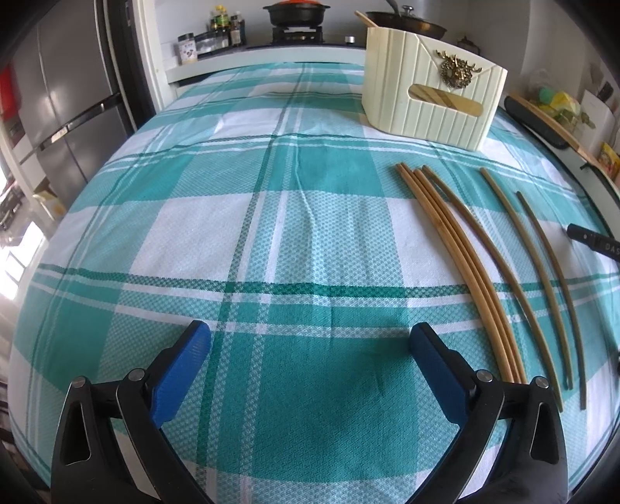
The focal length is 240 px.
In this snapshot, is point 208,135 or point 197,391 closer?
point 197,391

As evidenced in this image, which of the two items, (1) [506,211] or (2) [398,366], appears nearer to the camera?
(2) [398,366]

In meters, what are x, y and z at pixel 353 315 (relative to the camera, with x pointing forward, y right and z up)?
(0.116, 0.023, -0.029)

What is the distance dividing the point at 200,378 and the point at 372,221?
0.449ft

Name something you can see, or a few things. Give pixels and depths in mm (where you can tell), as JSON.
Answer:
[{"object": "cream ribbed holder box", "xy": [430, 101], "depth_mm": 193}, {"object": "teal plaid tablecloth", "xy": [271, 232], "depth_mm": 148}, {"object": "fridge", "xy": [58, 101]}]

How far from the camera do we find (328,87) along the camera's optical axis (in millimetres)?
343

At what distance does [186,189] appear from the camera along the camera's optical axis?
178mm

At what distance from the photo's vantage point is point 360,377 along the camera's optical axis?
9.8 centimetres

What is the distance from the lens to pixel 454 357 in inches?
2.89

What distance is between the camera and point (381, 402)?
90 millimetres

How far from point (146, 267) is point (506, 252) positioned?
0.857 feet

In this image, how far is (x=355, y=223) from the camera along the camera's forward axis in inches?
6.05

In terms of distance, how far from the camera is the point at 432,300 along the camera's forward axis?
0.12 metres

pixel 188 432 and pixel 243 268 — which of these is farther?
pixel 243 268

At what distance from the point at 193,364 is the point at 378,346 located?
0.279 ft

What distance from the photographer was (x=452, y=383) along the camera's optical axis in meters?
0.06

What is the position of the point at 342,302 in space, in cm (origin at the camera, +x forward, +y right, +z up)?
(12.0, 1.7, -2.4)

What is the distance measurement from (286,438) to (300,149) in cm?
21.8
